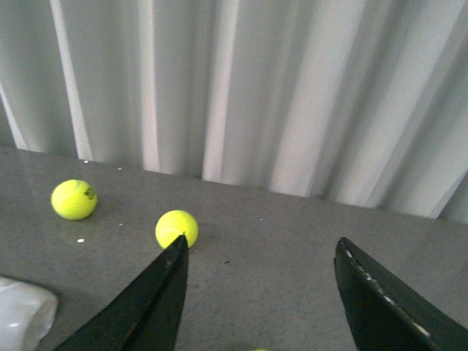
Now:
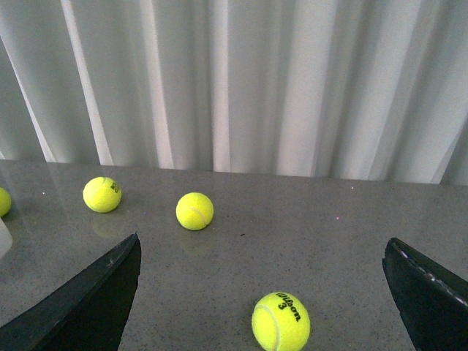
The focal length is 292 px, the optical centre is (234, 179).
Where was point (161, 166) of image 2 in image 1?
[145, 167]
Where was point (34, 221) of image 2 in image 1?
out of view
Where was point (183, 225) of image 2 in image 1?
[162, 245]
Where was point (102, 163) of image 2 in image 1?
[80, 157]
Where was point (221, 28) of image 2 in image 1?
[228, 28]
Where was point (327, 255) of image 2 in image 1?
[316, 296]
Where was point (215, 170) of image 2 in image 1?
[204, 178]
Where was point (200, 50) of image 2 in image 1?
[201, 48]
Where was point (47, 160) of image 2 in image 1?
[19, 147]
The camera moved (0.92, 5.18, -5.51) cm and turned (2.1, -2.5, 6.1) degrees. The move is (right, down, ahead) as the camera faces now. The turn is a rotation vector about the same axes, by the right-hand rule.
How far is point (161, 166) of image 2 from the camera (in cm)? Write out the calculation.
Match in image 1: (145, 167)
Lens distortion: small
Without the rotation = (145, 167) rotated by (-2.1, 2.5, -6.1) degrees = (159, 187)
Disparity in y = 187 − 166 = 21 px
Pixels from centre = 187 − 179 = 8 px
Depth = (focal length × move down − pixels from centre × move ahead) / disparity = (292 × 5.18 − 8 × (-5.51)) / 21 = (1512.56 − (-44.08)) / 21 = 1556.64 / 21 = 74.1 cm
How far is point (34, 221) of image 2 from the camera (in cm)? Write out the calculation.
Match in image 1: out of view, so can't triangulate
Depth by eye ≈ 54.4 cm
